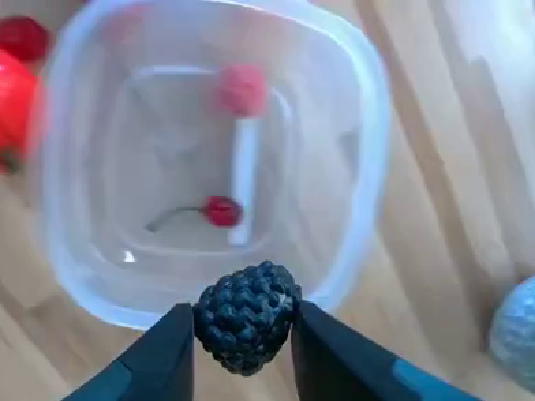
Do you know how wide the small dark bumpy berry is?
1.1 inches

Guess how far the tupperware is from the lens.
9.7 inches

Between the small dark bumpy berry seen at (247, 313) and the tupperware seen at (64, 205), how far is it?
6.9 inches

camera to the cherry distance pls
10.3 inches

